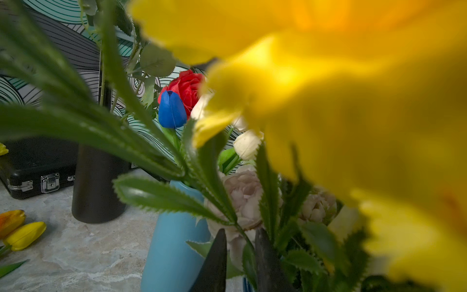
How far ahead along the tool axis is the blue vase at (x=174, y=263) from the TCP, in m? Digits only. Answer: 0.079
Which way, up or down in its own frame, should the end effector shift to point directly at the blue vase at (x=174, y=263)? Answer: down
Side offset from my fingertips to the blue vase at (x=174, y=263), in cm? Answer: left: 9.5
